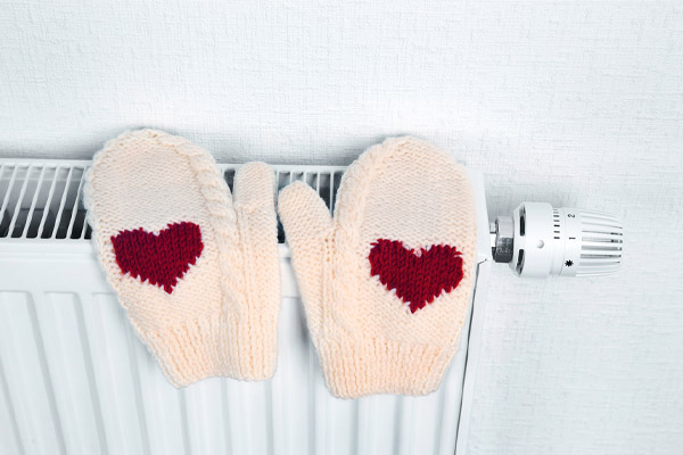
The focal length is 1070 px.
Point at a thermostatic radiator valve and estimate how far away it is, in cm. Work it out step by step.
Location: (558, 241)
Opposite edges: (491, 237), (623, 246)
Span in pixels = sqrt((623 - 491)**2 + (246 - 237)**2) = 132 px
Physical span ~ 10.9 cm
Distance = focal length * physical span / span in pixels = 1070 * 10.9 / 132 = 88.4 cm
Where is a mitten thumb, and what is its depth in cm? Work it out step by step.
Location: (306, 243)
Opposite edges: (299, 182), (317, 332)
Span in pixels = sqrt((317 - 299)**2 + (332 - 182)**2) = 151 px
Physical span ~ 11.7 cm
Distance = focal length * physical span / span in pixels = 1070 * 11.7 / 151 = 82.9 cm
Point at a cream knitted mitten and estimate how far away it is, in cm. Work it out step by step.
Location: (385, 267)
Opposite edges: (373, 393), (396, 138)
Span in pixels = sqrt((396 - 373)**2 + (393 - 138)**2) = 256 px
Physical span ~ 19.9 cm
Distance = focal length * physical span / span in pixels = 1070 * 19.9 / 256 = 83.2 cm
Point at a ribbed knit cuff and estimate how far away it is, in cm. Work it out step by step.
Location: (381, 366)
Opposite edges: (322, 366), (446, 366)
Span in pixels = 446 - 322 = 124 px
Physical span ~ 9.8 cm
Distance = focal length * physical span / span in pixels = 1070 * 9.8 / 124 = 84.6 cm
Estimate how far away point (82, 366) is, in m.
0.924
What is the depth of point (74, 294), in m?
0.876
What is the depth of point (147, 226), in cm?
83.2
